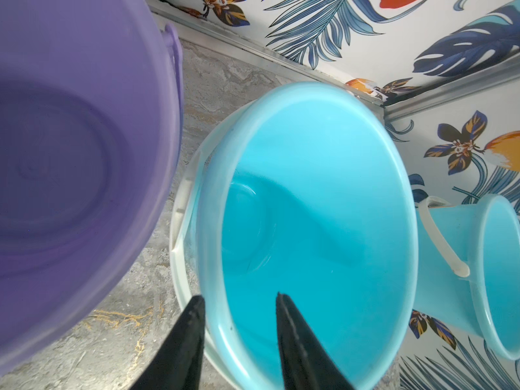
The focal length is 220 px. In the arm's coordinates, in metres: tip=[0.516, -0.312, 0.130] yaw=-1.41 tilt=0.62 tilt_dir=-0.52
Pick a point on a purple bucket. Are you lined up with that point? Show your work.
Purple bucket: at (36, 152)
Where the gripper would land if lowered straight down: (228, 292)
Gap right in the picture ≈ -0.139 m
Gap up in the picture ≈ 0.085 m
Picture right, in the arm's axes = (cos(yaw), sin(yaw)) = (cos(-1.41), sin(-1.41)) = (0.160, -0.987)
Picture up, in the arm's axes = (-sin(yaw), cos(yaw)) = (0.987, 0.160)
Move = gap right × picture right + gap up × picture up = -0.139 × (0.160, -0.987) + 0.085 × (0.987, 0.160) = (0.062, 0.151) m
New position = tip + move = (0.516, -0.312) + (0.062, 0.151) = (0.578, -0.161) m
Length of the move = √(0.062² + 0.151²) = 0.163 m
Lined up (within 0.02 m)? 0.163 ≥ 0.02, so no
